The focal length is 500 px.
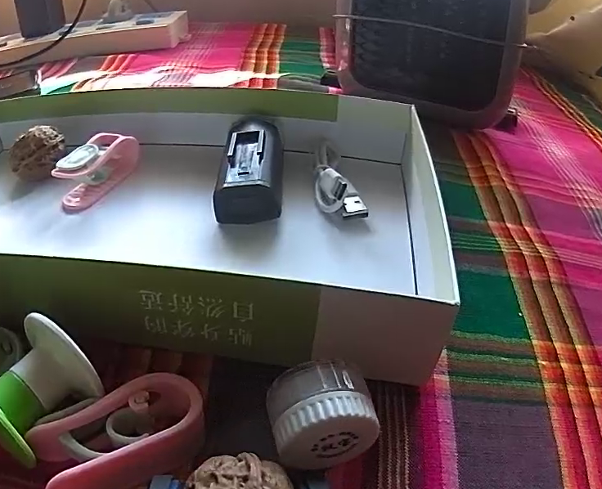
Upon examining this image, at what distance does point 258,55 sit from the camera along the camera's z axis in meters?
0.427

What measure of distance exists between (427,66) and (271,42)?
0.719 ft

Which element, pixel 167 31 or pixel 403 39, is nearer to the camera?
pixel 403 39

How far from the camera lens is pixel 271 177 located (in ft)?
0.668

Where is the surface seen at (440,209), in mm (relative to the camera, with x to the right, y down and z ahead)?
(46, -13, 164)

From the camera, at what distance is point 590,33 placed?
0.440m

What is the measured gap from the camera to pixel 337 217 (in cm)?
21.6

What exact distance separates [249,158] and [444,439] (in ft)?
0.449

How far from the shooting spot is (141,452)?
108 mm

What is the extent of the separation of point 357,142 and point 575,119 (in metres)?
0.264

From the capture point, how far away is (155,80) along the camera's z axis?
1.180ft

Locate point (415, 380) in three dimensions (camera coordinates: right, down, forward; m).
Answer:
(0.035, 0.040, 0.145)

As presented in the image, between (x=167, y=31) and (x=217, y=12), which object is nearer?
(x=167, y=31)

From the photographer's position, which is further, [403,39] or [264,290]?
[403,39]

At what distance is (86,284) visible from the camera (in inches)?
5.34

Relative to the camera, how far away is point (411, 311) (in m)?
0.129

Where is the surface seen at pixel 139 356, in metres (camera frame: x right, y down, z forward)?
(-0.051, 0.035, 0.151)

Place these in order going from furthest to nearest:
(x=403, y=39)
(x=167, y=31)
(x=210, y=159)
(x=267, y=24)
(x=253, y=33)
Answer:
(x=267, y=24), (x=253, y=33), (x=167, y=31), (x=403, y=39), (x=210, y=159)

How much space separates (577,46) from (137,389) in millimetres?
553

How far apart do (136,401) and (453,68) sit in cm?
26.4

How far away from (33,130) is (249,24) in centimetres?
37.1

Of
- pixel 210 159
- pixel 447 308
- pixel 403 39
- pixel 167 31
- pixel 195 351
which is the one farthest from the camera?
pixel 167 31

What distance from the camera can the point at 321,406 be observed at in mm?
113
